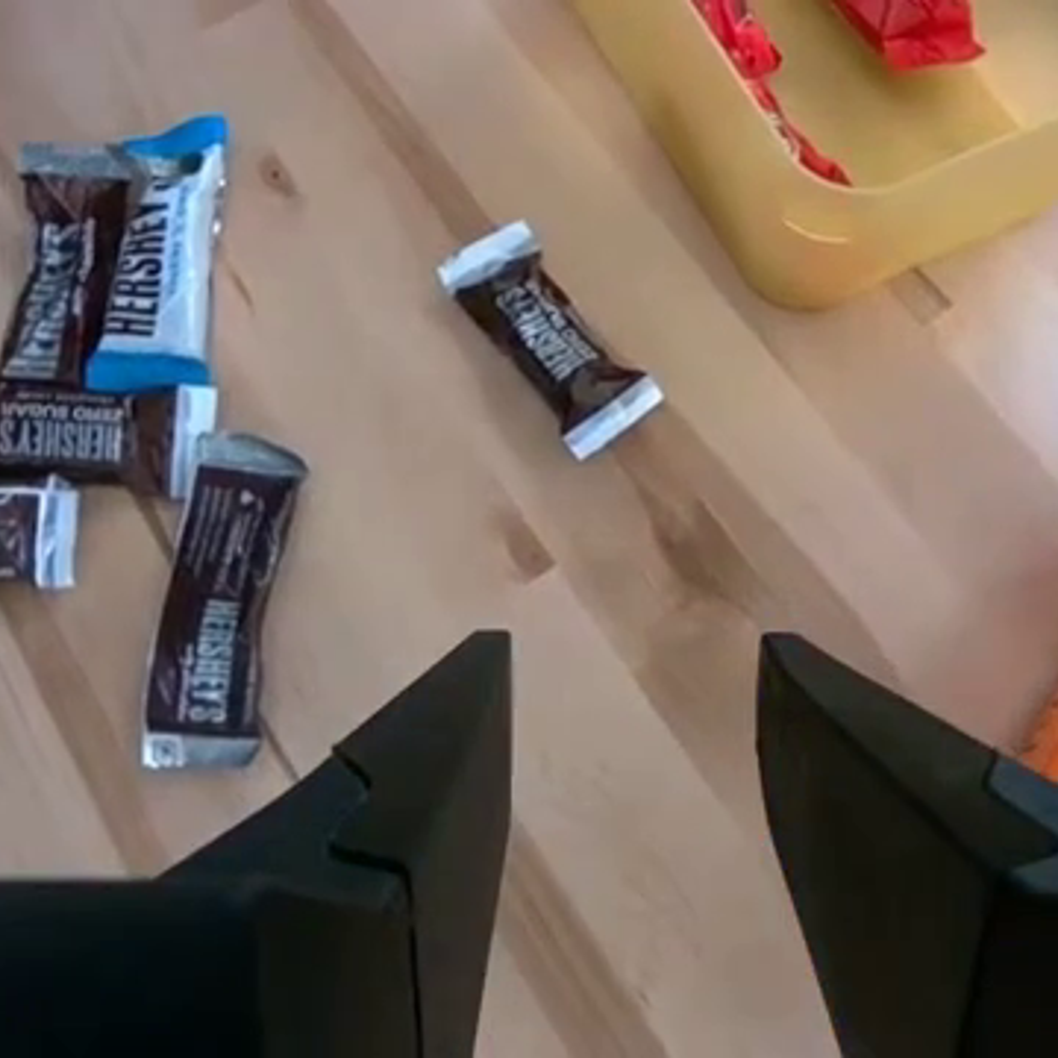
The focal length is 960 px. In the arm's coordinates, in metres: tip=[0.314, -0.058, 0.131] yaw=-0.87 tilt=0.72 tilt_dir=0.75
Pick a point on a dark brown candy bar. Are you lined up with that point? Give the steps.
Dark brown candy bar: pixel (233, 533)
Going straight down, the gripper lands at: (630, 793)
Error right in the image ≈ -0.103 m
Error up in the image ≈ 0.064 m
Image right, in the arm's axes = (cos(yaw), sin(yaw)) = (cos(-0.87), sin(-0.87)) = (0.645, -0.764)
Image up, in the arm's axes = (-sin(yaw), cos(yaw)) = (0.764, 0.645)
Move = error right × image right + error up × image up = -0.103 × (0.645, -0.764) + 0.064 × (0.764, 0.645) = (-0.018, 0.120) m
New position = tip + move = (0.314, -0.058) + (-0.018, 0.120) = (0.296, 0.062) m
Distance to move = √((-0.018)² + 0.120²) = 0.121 m
Lined up (within 0.02 m)? 0.121 ≥ 0.02, so no
